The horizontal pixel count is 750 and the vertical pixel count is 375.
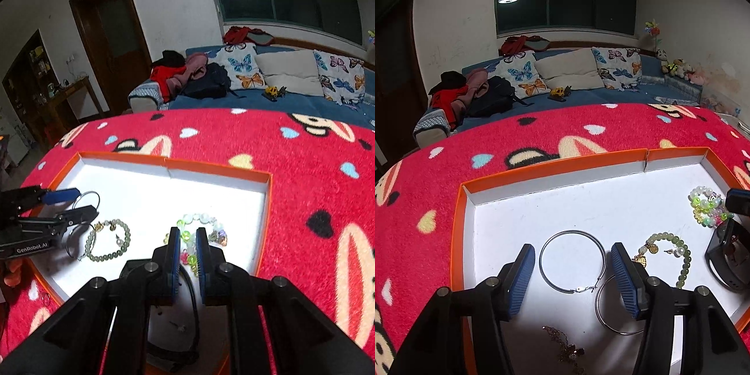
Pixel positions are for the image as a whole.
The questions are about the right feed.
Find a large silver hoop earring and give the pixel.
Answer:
(572,261)

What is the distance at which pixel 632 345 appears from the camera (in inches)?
3.01

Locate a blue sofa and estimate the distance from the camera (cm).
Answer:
(572, 95), 125.3 cm

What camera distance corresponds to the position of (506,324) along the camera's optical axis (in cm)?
9.0

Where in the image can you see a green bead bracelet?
(682, 260)

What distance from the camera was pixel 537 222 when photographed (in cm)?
14.5

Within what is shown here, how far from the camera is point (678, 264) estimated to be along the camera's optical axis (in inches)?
4.43

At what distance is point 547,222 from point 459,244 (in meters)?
0.074

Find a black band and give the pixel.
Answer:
(737, 263)

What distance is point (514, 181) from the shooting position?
15.2 centimetres

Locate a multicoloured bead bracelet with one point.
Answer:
[705, 206]

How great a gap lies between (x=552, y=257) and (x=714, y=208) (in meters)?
0.173

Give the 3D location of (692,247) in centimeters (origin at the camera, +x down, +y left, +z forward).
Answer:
(5.2, -11.6, 12.1)

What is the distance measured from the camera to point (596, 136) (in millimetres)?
235

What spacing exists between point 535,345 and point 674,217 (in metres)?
0.161

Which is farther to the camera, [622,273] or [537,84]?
[537,84]

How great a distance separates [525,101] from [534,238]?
4.236 ft

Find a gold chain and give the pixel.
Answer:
(567, 346)

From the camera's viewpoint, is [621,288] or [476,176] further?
[476,176]

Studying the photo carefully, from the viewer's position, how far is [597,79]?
55.89 inches

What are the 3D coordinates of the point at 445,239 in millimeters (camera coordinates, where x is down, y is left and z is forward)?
(47, 114, 138)

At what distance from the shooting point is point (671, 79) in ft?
5.008

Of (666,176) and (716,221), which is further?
(666,176)
